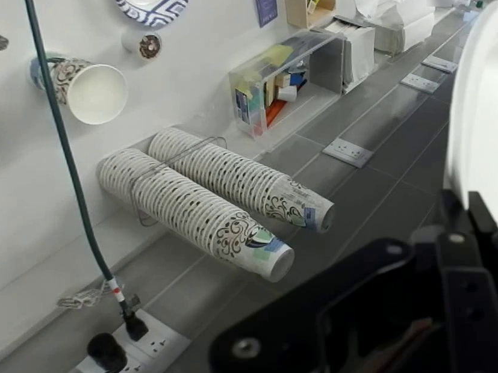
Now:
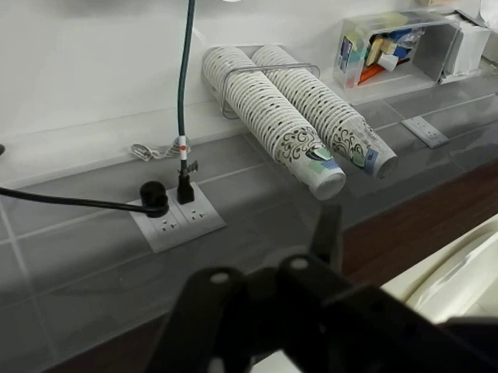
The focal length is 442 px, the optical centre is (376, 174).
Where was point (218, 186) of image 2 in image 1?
[168, 301]
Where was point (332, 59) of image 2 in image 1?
[231, 113]
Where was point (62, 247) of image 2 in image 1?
out of view
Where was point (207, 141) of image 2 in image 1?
[135, 255]
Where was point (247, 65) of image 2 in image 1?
[148, 166]
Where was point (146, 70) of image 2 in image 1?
[39, 213]
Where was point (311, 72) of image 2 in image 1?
[218, 145]
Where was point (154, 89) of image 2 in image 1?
[56, 227]
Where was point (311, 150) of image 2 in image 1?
[249, 238]
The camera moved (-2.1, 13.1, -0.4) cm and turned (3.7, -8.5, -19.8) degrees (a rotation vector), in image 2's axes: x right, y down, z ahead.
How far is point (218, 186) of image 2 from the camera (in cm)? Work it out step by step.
Same point in image 1: (168, 301)
Lens distortion: small
Without the rotation = (168, 301) rotated by (-3.7, 8.5, 19.8) degrees = (207, 259)
Disparity in y = 259 − 186 = 73 px
Pixels from centre = 259 − 174 = 85 px
Depth = (focal length × move down − pixels from centre × move ahead) ÷ disparity = (442 × 13.1 − 85 × (-0.4)) ÷ 73 = (5790.2 − (-34)) ÷ 73 = 5824.2 ÷ 73 = 79.8 cm
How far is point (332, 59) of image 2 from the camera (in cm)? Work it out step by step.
Same point in image 1: (231, 113)
Lens distortion: small
Without the rotation = (231, 113) rotated by (-3.7, 8.5, 19.8) degrees = (323, 110)
Disparity in y = 110 − 59 = 51 px
Pixels from centre = 110 − 174 = -64 px
Depth = (focal length × move down − pixels from centre × move ahead) ÷ disparity = (442 × 13.1 − (-64) × (-0.4)) ÷ 51 = (5790.2 − 25.6) ÷ 51 = 5764.6 ÷ 51 = 113.0 cm
